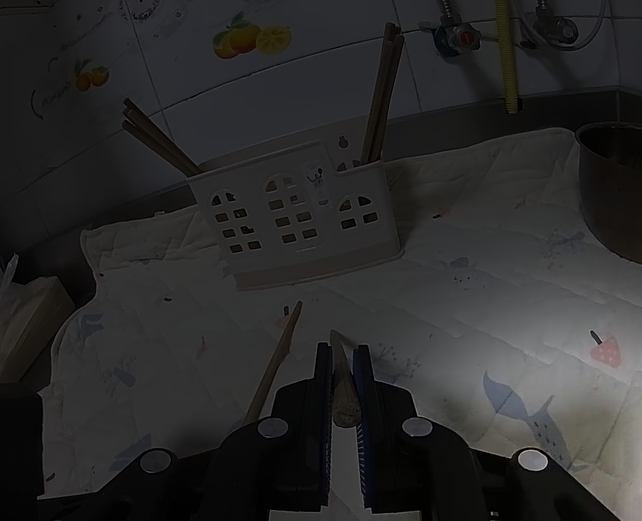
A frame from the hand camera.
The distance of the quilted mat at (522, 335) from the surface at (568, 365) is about 4.6 cm.
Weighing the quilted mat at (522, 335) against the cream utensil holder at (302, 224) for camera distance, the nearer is the quilted mat.
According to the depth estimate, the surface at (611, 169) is 23.8 cm from the camera.
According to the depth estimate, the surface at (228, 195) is 36.3 cm from the camera.
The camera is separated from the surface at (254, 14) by 39.1 cm.
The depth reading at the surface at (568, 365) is 20.8 cm.
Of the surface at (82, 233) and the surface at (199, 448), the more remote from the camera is the surface at (82, 233).
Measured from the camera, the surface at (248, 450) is 7.2 cm away.
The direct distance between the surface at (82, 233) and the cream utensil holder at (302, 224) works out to 37.9 cm.
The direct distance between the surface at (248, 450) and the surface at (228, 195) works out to 31.8 cm.
